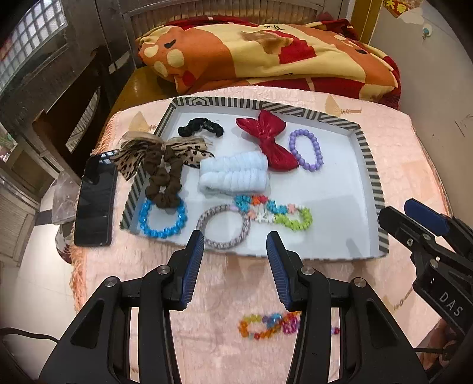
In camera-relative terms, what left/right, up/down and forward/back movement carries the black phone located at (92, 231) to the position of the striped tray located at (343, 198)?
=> right: 14.0 in, up: 1.8 in and forward: 1.3 in
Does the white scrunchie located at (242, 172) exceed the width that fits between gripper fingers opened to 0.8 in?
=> yep
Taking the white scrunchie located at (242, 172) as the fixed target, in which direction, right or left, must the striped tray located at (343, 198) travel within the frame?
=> left
